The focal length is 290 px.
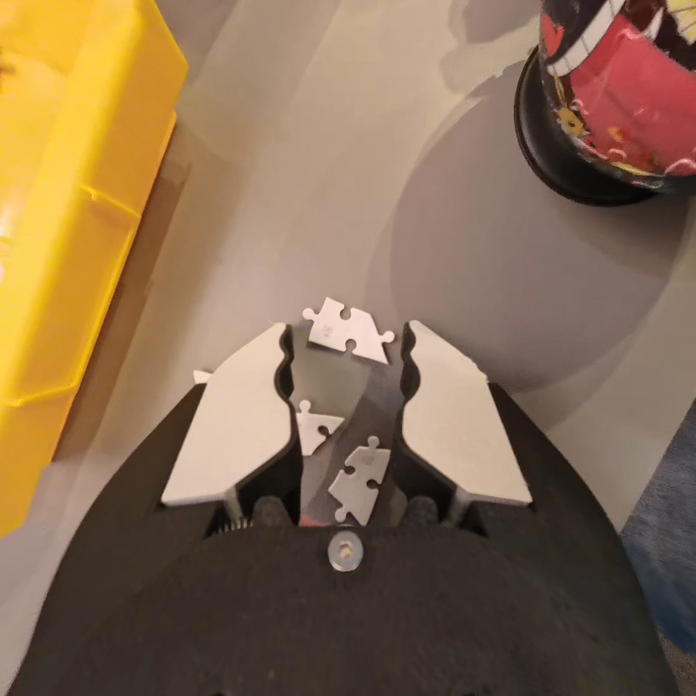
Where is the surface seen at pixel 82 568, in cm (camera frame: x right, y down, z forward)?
(-4.6, 3.8, 5.0)

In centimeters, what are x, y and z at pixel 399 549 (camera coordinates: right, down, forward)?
(0.9, 3.4, 4.9)

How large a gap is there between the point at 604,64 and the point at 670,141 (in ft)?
0.093

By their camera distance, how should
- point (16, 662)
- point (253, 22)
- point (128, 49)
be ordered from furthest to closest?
point (16, 662) → point (253, 22) → point (128, 49)

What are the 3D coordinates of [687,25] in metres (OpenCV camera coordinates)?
(0.075, -0.071, 0.064)

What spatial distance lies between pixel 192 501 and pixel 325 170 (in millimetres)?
146

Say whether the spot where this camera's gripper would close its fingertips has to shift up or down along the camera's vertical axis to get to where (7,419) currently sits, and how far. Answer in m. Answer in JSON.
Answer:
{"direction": "down", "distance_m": 0.035}

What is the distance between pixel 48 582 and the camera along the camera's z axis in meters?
0.156

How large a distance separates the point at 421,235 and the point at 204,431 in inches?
4.98

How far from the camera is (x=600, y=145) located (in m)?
0.097

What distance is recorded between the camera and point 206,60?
14.1 centimetres

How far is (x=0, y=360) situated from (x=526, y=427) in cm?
16.4

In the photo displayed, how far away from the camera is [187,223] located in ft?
0.476

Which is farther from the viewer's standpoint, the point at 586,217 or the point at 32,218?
the point at 586,217

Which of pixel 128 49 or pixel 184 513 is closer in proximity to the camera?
pixel 184 513

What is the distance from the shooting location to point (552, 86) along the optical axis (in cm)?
10.0

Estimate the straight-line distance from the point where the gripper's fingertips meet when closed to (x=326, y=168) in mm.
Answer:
78

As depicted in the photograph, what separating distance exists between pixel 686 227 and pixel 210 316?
0.778ft

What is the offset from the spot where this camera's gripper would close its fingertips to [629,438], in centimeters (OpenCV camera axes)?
(14.1, 5.6, 0.3)

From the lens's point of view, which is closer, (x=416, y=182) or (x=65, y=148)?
(x=65, y=148)

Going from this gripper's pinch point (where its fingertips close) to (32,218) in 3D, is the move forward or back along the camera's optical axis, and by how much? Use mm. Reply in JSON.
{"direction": "back", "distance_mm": 48}

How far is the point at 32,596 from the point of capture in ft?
0.513

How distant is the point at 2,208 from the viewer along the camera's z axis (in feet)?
0.468

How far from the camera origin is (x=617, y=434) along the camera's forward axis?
0.480 ft

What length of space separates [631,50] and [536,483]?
0.109 m

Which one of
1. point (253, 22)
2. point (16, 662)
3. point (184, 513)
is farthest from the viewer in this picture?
point (16, 662)

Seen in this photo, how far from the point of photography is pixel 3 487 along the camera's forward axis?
111mm
